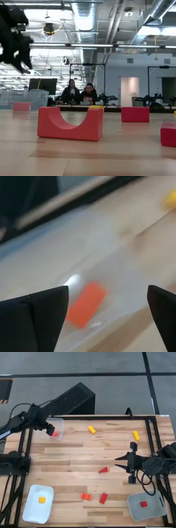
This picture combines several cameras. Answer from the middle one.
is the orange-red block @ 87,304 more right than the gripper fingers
no
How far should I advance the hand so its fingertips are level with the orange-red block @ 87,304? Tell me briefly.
Roughly 9.3 cm ahead of the tips.
